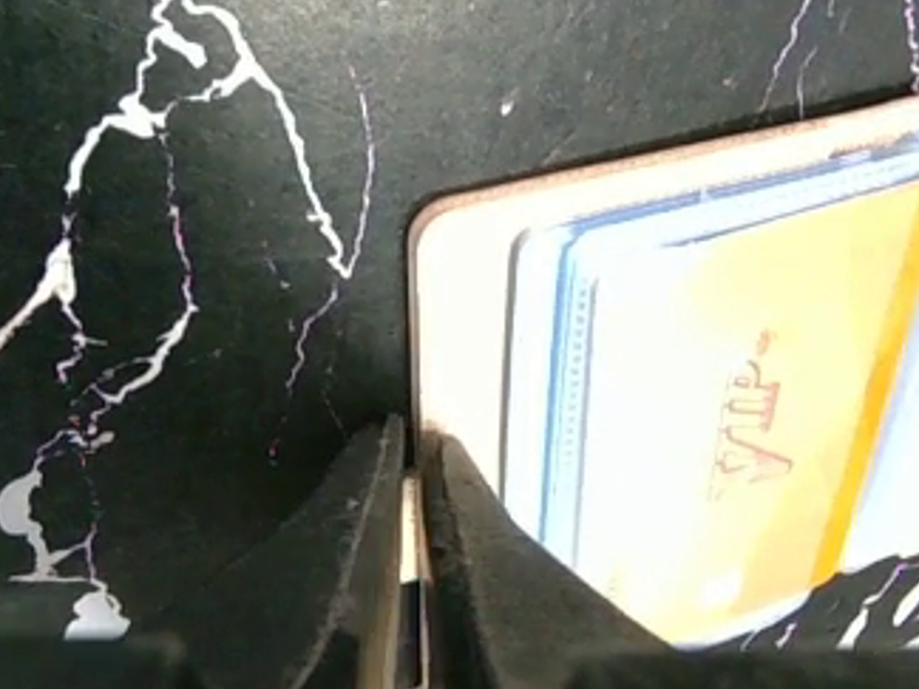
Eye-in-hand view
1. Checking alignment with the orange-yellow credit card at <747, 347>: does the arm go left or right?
right
